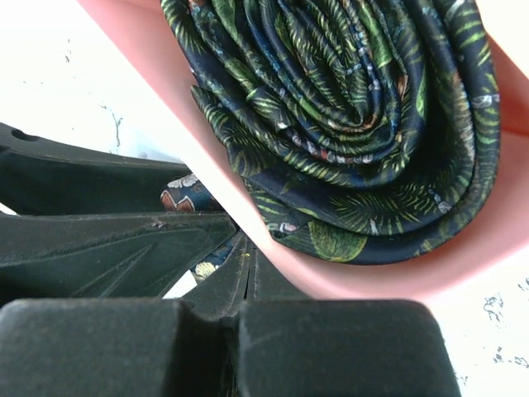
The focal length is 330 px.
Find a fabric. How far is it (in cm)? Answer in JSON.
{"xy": [351, 111], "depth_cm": 9.1}
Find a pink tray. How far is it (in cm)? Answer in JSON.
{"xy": [135, 24], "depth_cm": 8.7}
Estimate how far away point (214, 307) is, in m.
0.072
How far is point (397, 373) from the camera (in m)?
0.029
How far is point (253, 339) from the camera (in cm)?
3.2
